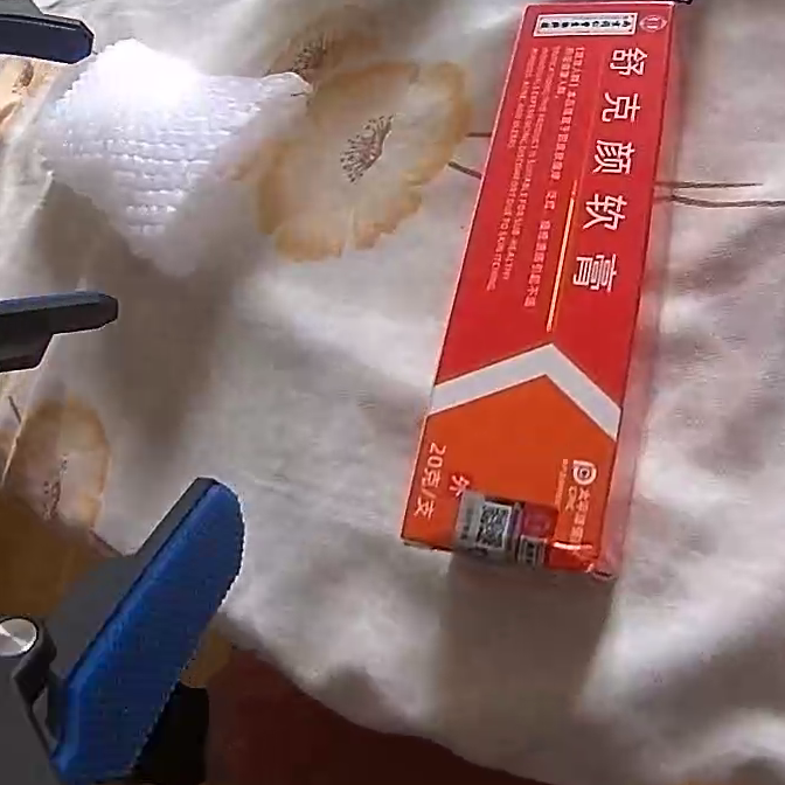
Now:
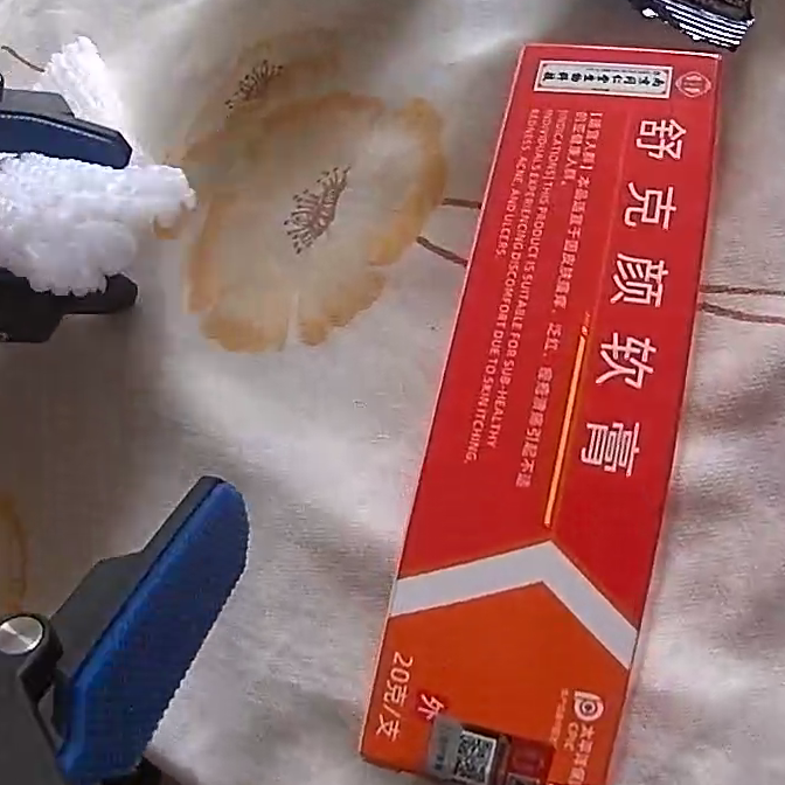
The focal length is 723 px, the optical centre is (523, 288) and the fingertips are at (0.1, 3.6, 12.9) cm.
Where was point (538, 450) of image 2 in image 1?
[541, 278]
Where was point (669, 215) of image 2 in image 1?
[635, 113]
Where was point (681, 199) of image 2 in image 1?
[644, 101]
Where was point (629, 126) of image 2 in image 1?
[604, 55]
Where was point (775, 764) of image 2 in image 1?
[756, 568]
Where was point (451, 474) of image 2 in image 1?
[474, 306]
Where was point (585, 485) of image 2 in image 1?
[577, 300]
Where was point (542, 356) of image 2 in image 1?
[543, 214]
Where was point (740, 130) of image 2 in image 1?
[698, 66]
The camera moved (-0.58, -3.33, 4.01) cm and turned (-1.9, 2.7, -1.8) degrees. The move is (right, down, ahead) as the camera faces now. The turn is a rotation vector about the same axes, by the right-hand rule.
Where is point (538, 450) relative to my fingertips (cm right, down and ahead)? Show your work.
In image 1: (541, 278)
Lens distortion: small
Corrected for the turn = (541, 278) rotated by (1.9, -2.7, 1.8) degrees = (508, 254)
Shift in y = 254 − 450 = -196 px
Pixels from centre = 254 − 288 = -34 px
Depth = (focal length × move down − pixels from centre × move ahead) / shift = (723 × (-3.33) − (-34) × 4.01) / (-196) = (-2407.59 − (-136.34)) / (-196) = -2271.25 / (-196) = 11.6 cm
Right of the camera = (x − centre x) × depth / focal length = (538 − 523) × 11.6 / 723 = 0.2 cm
Down from the camera = (y − centre y) × depth / focal length = (450 − 288) × 11.6 / 723 = 2.6 cm
Offset = (right, down, depth) − fingertips = (0.2, 2.6, 11.6) − (0.1, 3.6, 12.9) = (0.1, -1.0, -1.3) cm
Between the fingers? maybe
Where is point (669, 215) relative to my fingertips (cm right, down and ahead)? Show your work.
In image 1: (635, 113)
Lens distortion: small
Corrected for the turn = (635, 113) rotated by (1.9, -2.7, 1.8) degrees = (607, 92)
Shift in y = 92 − 215 = -123 px
Pixels from centre = 92 − 288 = -196 px
Depth = (focal length × move down − pixels from centre × move ahead) / shift = (723 × (-3.33) − (-196) × 4.01) / (-123) = (-2407.59 − (-785.96)) / (-123) = -1621.63 / (-123) = 13.2 cm
Right of the camera = (x − centre x) × depth / focal length = (669 − 523) × 13.2 / 723 = 2.7 cm
Down from the camera = (y − centre y) × depth / focal length = (215 − 288) × 13.2 / 723 = -1.3 cm
Offset = (right, down, depth) − fingertips = (2.7, -1.3, 13.2) − (0.1, 3.6, 12.9) = (2.6, -4.9, 0.3) cm
Between the fingers? no
